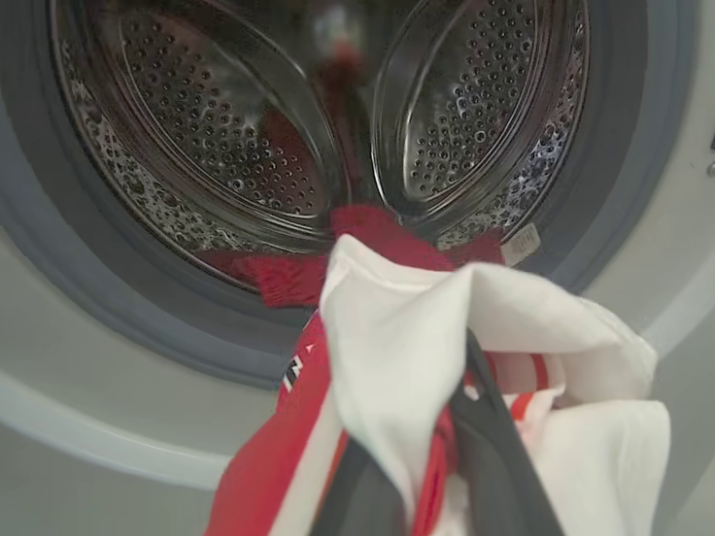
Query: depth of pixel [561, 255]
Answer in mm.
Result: 253 millimetres
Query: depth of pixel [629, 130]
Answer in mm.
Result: 213 millimetres
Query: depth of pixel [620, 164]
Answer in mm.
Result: 221 millimetres
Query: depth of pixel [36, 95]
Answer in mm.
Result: 226 millimetres
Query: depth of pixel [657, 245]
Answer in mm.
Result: 242 millimetres
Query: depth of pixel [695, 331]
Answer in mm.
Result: 257 millimetres
